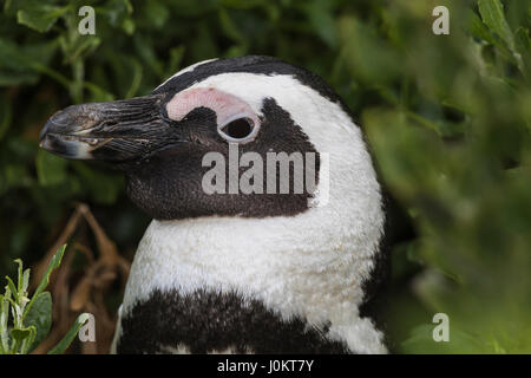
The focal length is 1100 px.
the african penguin depth value	0.483 m
